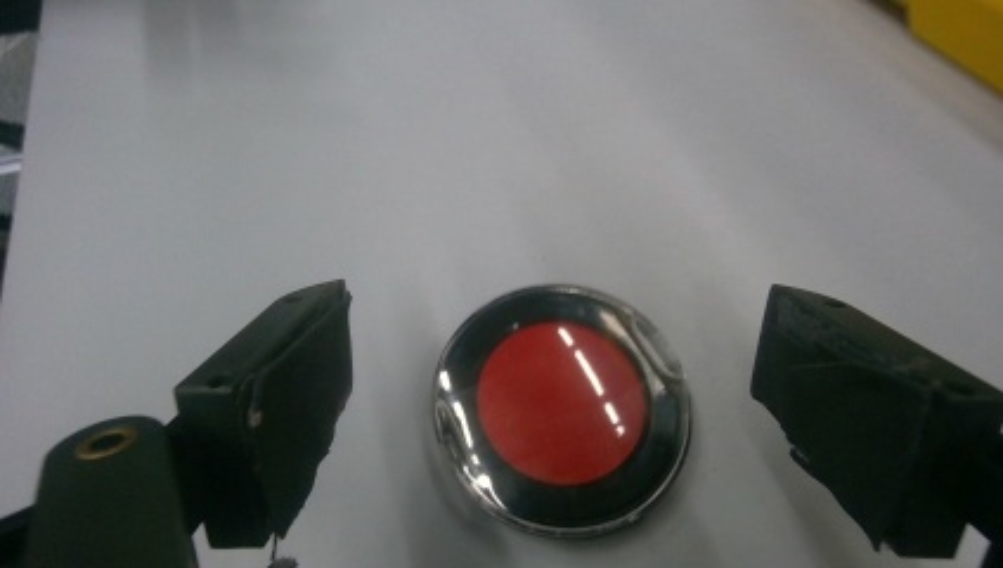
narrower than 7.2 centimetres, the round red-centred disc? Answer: yes
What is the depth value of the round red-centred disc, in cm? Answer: about 12.2 centimetres
